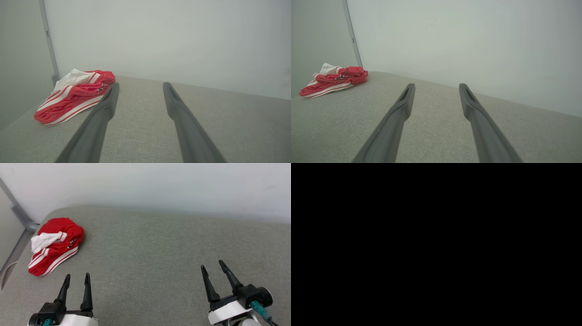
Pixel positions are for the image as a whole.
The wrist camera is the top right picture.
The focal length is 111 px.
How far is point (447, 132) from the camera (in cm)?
24.9
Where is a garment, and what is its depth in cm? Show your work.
Pixel: (334, 80)
Edge pixels: (328, 63), (335, 91)
Size in pixels = sqrt((335 - 328)**2 + (91 - 63)**2) = 29 px
Actual size ~ 10.5 cm
Depth = focal length * actual size / size in pixels = 111 * 10.5 / 29 = 40.2 cm
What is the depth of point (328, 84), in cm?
38.6
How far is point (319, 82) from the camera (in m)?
0.378
